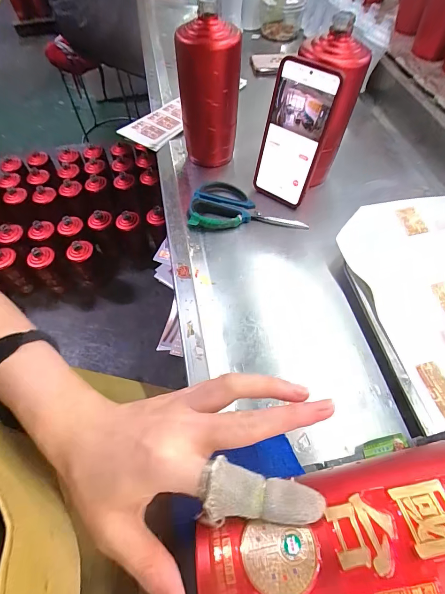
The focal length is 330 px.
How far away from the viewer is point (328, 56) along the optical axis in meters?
0.39

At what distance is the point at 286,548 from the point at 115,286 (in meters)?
1.05

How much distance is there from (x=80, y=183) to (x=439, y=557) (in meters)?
1.28

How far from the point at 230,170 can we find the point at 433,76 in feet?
1.66

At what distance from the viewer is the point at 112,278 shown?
113.7 centimetres

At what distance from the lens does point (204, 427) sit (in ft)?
0.68

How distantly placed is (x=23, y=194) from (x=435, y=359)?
128.7 centimetres

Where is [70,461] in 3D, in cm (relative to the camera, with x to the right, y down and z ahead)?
(-10.1, 10.9, 21.7)

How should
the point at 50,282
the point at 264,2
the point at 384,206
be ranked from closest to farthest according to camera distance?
the point at 384,206
the point at 264,2
the point at 50,282

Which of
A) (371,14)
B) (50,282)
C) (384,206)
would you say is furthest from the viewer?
(50,282)

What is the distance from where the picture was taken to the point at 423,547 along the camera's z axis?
0.512ft

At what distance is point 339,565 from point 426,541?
43 mm

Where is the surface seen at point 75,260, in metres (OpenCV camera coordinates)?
(-0.443, -0.111, 0.986)

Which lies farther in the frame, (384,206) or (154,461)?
(384,206)

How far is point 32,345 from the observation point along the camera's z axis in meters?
0.27

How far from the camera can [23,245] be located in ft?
3.32

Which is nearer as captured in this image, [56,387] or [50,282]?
[56,387]

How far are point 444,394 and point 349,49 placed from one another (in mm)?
402

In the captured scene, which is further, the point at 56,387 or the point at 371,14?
the point at 371,14

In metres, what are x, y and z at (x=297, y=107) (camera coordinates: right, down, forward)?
(0.093, -0.233, 0.403)

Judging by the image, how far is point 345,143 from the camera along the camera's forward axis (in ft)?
1.87

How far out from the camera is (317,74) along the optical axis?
14.81 inches

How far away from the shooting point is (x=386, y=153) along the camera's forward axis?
1.889 ft
